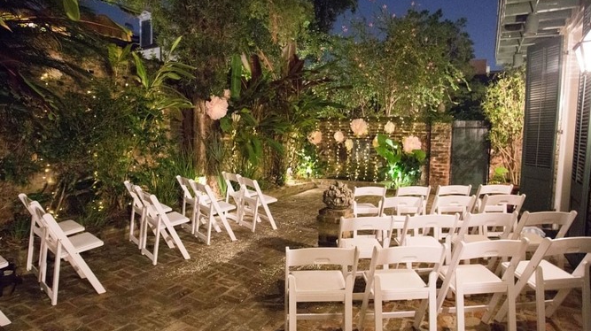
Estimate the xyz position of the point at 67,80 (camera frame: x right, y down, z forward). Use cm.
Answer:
(-310, -116, 528)

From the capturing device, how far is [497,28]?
7705 mm

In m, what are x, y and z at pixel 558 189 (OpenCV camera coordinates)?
(3.82, 0.35, 5.75)

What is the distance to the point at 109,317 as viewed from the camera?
121 inches

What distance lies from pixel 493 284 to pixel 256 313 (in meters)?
1.79

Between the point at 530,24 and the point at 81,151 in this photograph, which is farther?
the point at 530,24

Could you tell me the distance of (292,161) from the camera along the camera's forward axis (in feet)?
31.2

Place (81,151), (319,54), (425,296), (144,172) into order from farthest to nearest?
(319,54) > (144,172) > (81,151) > (425,296)

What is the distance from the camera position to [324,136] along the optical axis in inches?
407

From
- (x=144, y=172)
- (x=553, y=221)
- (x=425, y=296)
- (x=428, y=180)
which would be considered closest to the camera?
(x=425, y=296)

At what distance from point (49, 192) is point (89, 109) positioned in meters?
1.22

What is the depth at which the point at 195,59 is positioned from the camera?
660 centimetres

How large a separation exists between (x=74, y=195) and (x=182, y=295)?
2578 millimetres

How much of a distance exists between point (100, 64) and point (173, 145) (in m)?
1.62

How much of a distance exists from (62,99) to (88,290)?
2.55 meters

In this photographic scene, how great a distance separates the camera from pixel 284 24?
874 centimetres

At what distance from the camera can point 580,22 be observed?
533 cm

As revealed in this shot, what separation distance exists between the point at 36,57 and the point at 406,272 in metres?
4.07

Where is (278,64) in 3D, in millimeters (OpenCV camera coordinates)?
(-392, -2344, 9069)

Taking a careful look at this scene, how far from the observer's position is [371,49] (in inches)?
428

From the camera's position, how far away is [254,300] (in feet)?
11.2

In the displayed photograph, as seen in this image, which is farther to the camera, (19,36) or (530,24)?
(530,24)
